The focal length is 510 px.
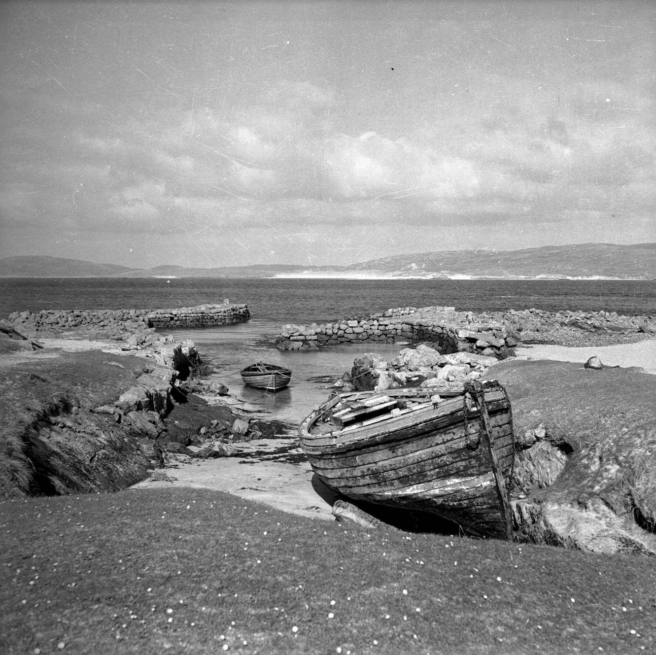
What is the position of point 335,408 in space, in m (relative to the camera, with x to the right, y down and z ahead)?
(0.26, 2.66, 16.84)

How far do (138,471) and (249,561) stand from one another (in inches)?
334

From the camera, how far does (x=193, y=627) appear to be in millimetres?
6637

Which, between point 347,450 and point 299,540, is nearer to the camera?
point 299,540

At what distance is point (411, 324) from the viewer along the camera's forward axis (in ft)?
184

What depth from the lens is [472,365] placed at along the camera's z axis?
90.6ft

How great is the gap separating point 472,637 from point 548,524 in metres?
4.90

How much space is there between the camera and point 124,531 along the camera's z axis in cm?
906

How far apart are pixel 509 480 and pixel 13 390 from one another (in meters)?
15.4

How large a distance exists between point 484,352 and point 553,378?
626 inches

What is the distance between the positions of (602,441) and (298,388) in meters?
20.2

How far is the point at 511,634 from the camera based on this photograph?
6.92 meters

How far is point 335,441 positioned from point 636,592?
6.75 meters

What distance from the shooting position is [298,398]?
92.6 ft

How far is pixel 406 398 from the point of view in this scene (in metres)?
15.9

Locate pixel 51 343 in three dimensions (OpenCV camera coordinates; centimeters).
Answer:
(-1739, 102, 3231)

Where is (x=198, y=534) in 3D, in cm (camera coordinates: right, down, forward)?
(-229, 368, 913)

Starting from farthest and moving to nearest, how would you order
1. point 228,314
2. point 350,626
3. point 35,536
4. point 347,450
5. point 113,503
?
point 228,314 → point 347,450 → point 113,503 → point 35,536 → point 350,626

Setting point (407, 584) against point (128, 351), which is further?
point (128, 351)

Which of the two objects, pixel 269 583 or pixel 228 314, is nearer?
pixel 269 583

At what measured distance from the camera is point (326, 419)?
1653cm

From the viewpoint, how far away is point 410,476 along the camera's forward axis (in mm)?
12039

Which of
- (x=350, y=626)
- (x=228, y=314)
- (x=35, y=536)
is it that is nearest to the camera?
(x=350, y=626)
